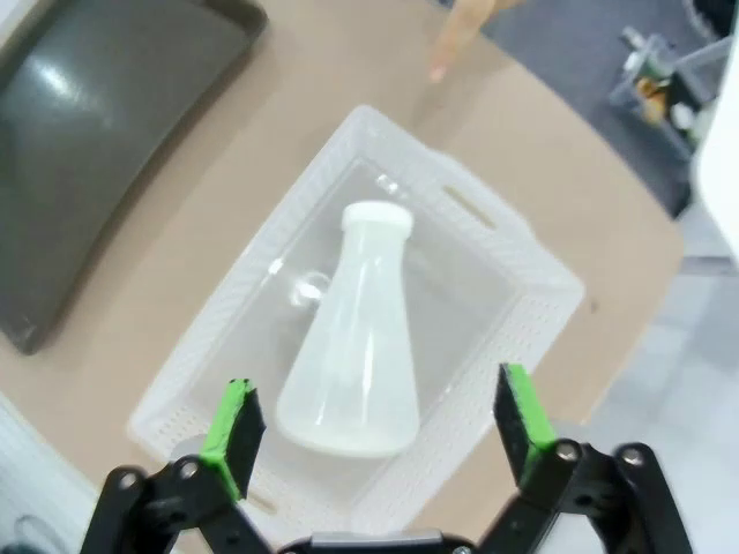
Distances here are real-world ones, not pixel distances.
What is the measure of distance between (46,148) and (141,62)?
0.125 meters

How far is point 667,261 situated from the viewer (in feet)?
1.217

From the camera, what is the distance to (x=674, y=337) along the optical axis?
1.063m

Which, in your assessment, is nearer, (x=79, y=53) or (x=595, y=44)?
(x=79, y=53)

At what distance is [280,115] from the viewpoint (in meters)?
0.329

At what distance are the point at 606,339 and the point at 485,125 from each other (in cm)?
23.8

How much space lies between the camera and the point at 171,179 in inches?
12.68

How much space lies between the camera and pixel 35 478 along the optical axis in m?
0.447

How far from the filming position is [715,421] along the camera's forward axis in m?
0.756

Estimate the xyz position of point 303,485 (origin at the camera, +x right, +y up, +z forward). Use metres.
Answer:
(-0.062, -0.180, 0.346)

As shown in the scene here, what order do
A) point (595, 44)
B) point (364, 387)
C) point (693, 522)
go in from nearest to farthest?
point (364, 387) → point (693, 522) → point (595, 44)

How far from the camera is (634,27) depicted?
1253 millimetres

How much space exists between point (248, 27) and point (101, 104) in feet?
0.512

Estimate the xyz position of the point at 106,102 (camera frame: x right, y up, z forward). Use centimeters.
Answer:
(-24.6, 17.2, 30.8)

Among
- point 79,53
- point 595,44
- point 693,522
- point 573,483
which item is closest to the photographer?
point 573,483

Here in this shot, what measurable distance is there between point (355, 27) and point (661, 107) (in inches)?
60.82

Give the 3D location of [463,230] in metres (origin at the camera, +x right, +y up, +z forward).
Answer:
(0.076, 0.046, 0.336)

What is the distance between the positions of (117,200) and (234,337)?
16.0 centimetres

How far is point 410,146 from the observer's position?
27.0cm

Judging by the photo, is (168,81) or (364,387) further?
(168,81)

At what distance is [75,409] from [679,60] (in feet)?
6.830

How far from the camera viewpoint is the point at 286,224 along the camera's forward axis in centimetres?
28.5

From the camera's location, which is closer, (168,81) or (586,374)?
(168,81)
